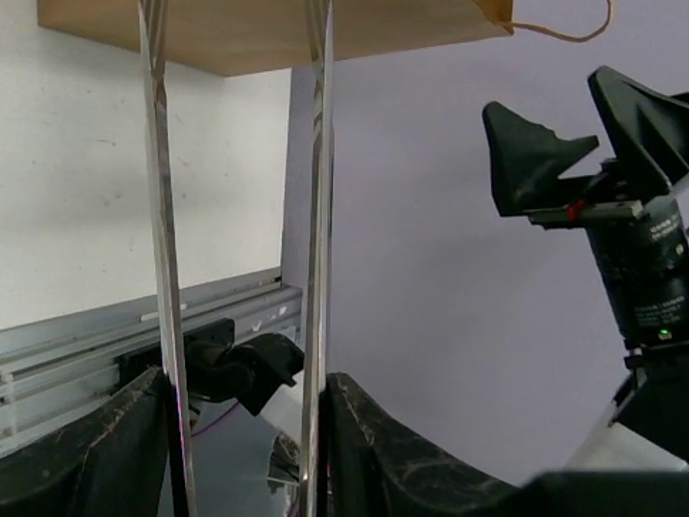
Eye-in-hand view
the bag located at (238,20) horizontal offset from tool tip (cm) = left by 2
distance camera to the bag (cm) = 42
